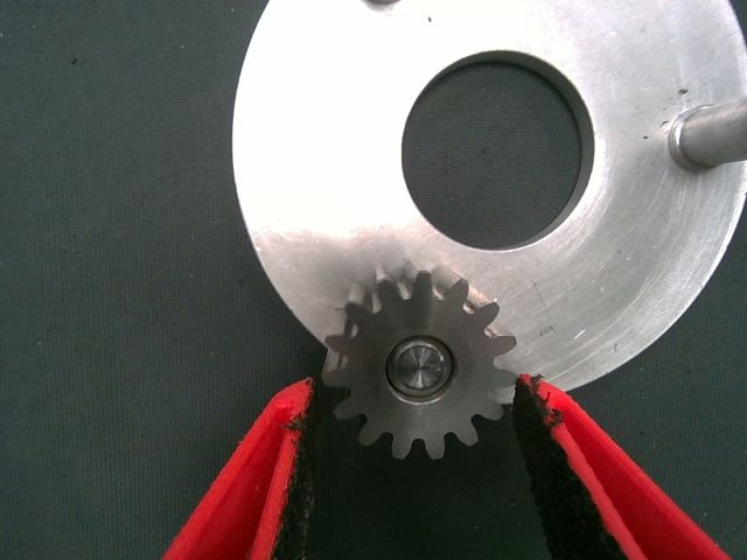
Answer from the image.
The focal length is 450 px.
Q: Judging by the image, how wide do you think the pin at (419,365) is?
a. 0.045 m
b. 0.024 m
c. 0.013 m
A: c.
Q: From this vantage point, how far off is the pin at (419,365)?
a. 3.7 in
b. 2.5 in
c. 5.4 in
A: a.
